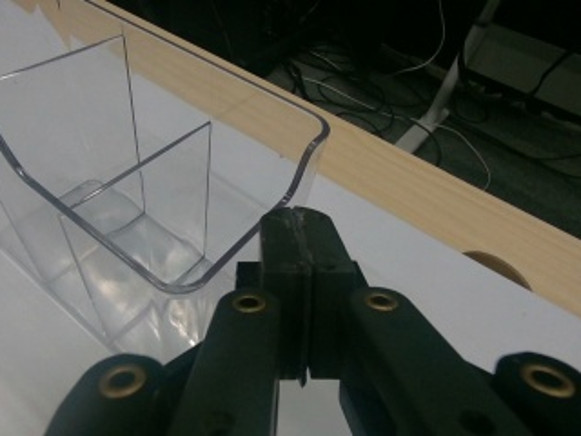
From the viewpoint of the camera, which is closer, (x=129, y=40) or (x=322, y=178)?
(x=129, y=40)

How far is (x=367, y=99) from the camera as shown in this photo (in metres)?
1.581

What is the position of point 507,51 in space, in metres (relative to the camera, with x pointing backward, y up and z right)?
(-1.274, 0.515, 0.668)

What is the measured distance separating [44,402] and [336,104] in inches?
58.70

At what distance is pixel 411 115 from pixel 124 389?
1631 mm

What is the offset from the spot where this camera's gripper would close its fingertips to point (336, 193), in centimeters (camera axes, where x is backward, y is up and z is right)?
(-12.9, 2.1, 2.8)

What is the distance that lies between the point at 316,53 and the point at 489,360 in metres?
1.767

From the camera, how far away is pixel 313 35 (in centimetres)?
173.3

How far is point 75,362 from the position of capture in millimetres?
149

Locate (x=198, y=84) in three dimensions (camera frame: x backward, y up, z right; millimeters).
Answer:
(-133, 46, -32)

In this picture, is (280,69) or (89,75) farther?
(280,69)

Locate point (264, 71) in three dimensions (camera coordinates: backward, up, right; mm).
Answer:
(-1558, 580, -107)

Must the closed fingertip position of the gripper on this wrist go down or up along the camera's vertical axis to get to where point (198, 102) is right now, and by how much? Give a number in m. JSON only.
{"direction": "up", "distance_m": 0.047}

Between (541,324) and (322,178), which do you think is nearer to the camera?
(541,324)

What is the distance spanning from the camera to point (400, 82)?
66.93 inches

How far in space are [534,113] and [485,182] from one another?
20.81 inches

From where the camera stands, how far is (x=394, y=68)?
1583 mm

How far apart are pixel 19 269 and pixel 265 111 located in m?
0.138

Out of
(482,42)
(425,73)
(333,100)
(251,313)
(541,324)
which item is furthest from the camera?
(425,73)

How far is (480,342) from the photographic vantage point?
0.192 meters

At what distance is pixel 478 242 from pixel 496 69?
1.280m

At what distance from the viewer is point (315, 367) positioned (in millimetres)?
80

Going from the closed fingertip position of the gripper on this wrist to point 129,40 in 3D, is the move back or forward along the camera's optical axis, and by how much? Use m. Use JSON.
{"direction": "forward", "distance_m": 0.024}

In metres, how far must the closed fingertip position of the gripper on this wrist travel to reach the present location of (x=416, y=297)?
0.113

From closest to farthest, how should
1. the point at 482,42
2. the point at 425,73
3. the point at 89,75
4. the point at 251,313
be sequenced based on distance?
1. the point at 251,313
2. the point at 89,75
3. the point at 482,42
4. the point at 425,73

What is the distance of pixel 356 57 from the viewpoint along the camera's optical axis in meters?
1.533

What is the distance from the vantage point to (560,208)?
4.420 feet
